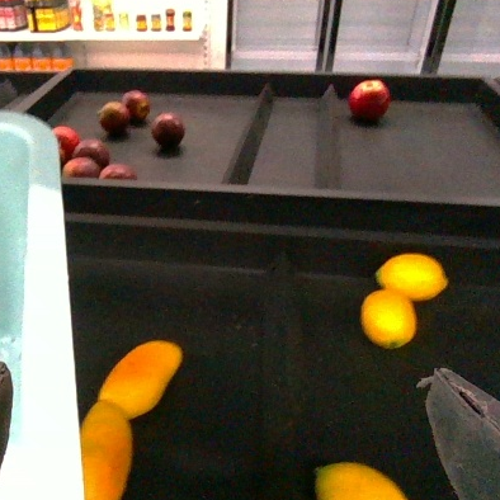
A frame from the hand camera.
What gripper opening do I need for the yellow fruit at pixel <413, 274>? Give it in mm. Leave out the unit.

86

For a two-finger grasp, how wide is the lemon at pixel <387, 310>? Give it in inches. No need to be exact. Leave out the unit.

3

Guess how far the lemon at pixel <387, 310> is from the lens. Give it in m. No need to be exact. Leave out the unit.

0.65

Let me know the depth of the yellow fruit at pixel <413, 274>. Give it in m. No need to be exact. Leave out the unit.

0.70

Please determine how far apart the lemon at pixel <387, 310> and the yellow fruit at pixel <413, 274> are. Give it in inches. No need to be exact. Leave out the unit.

3

